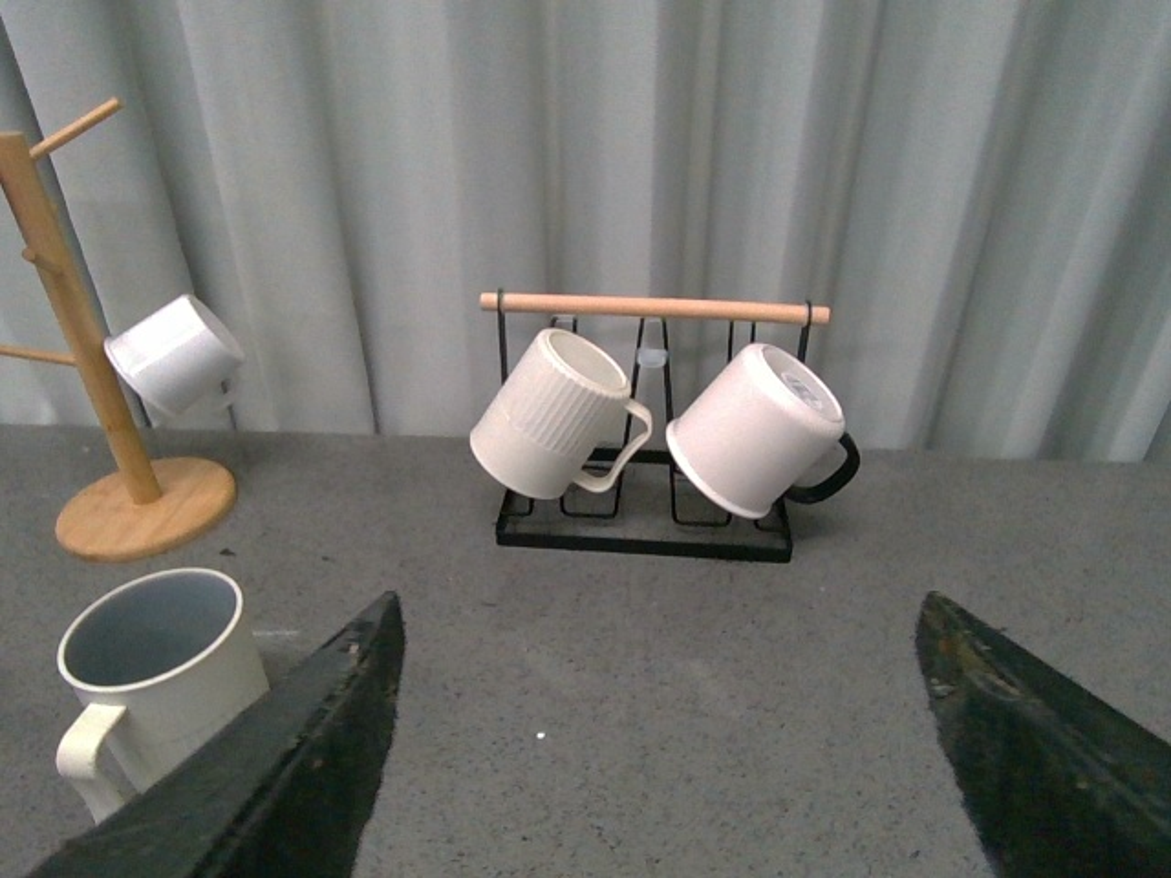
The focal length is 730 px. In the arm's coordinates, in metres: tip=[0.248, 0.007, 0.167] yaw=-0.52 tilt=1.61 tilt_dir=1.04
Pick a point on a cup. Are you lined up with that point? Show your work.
Cup: pixel (562, 397)
Going straight down, the gripper lands: below the picture
Gap right in the picture: about -0.026 m
Gap up in the picture: about 0.362 m
Picture right, in the arm's axes = (cos(yaw), sin(yaw)) = (cos(-0.52), sin(-0.52)) = (0.868, -0.497)
Picture up, in the arm's axes = (-sin(yaw), cos(yaw)) = (0.497, 0.868)
Move = gap right * picture right + gap up * picture up = -0.026 * (0.868, -0.497) + 0.362 * (0.497, 0.868) = (0.157, 0.327) m
New position = tip + move = (0.248, 0.007) + (0.157, 0.327) = (0.405, 0.334) m
Length of the move = sqrt(0.157^2 + 0.327^2) = 0.363 m
Lined up (within 0.02 m)? 0.363 >= 0.02, so no
